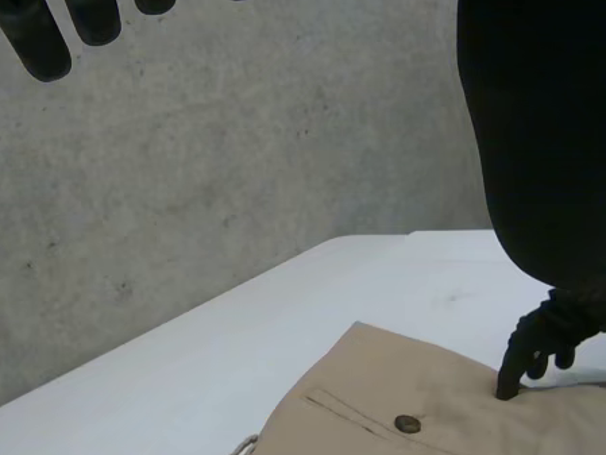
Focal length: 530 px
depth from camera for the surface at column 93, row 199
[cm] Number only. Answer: 72
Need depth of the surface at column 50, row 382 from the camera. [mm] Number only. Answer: 668
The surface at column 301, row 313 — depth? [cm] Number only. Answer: 68
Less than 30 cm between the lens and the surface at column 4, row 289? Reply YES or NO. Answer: NO
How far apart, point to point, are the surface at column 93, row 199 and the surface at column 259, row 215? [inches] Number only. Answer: 12
